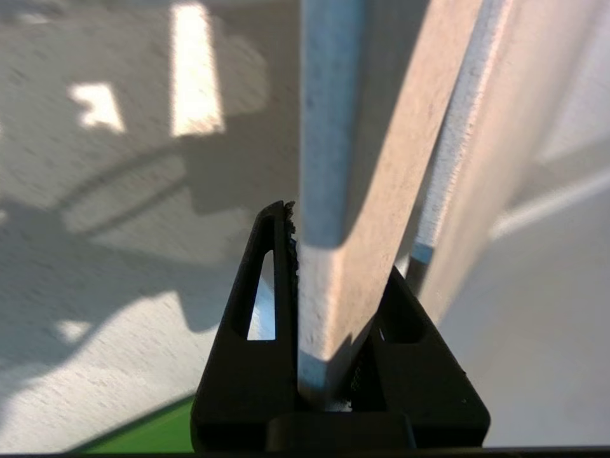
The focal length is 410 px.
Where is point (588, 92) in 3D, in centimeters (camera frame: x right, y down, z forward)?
(21.8, -10.6, 33.4)

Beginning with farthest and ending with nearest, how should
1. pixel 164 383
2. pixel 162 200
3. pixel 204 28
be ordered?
1. pixel 164 383
2. pixel 162 200
3. pixel 204 28

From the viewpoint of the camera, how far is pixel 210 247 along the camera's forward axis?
235mm

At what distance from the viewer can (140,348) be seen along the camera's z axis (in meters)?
0.26

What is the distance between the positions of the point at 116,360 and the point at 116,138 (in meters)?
0.15

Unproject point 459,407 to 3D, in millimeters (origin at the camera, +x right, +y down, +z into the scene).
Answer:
(28, 32, 76)

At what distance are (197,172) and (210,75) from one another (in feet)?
0.16

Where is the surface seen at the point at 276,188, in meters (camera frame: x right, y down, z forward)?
(-0.017, -0.023, 0.235)

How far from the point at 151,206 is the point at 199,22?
0.09 meters

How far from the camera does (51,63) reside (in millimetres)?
145

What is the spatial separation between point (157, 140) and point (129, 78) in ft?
0.10

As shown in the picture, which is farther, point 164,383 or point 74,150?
point 164,383

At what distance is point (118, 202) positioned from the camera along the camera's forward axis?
189 millimetres

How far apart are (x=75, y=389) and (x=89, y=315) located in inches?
2.67

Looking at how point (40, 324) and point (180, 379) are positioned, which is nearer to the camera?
point (40, 324)

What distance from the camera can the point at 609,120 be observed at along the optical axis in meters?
0.38

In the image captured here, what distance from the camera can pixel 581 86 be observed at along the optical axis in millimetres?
325

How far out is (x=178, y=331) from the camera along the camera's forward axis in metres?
0.27

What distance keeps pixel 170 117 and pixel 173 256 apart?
8.1cm

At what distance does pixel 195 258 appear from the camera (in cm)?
23.4

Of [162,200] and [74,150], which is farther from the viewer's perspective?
[162,200]

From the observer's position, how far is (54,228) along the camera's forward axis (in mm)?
180

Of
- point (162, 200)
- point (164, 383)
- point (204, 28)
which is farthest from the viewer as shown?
point (164, 383)
